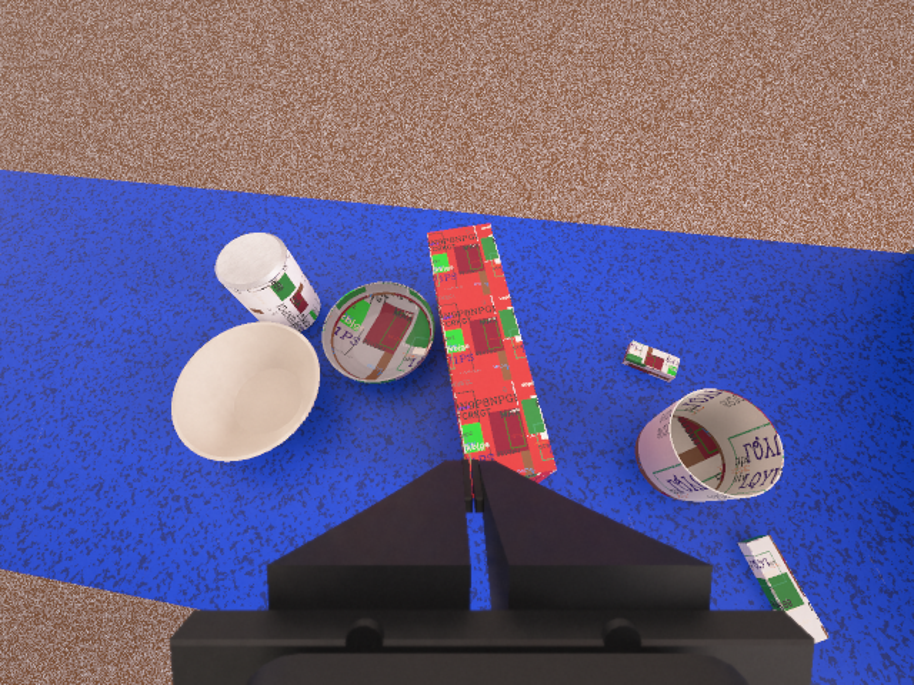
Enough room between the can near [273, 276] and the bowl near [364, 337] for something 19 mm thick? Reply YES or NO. YES
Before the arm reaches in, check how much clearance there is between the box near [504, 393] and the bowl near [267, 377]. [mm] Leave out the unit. 134
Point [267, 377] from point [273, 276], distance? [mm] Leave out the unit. 132
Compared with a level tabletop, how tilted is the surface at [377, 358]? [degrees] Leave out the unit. 0
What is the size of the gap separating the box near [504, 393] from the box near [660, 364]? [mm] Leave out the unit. 136
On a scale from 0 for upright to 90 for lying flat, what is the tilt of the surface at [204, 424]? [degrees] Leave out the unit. 36
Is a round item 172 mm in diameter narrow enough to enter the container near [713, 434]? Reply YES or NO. NO
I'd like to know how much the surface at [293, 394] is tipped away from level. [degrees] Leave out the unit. 1
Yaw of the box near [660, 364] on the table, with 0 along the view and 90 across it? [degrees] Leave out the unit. 60
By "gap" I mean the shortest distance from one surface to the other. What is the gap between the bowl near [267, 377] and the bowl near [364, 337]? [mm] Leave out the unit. 12
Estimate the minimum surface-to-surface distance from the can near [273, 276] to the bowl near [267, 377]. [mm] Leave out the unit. 6
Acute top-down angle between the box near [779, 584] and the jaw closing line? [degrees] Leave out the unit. 74
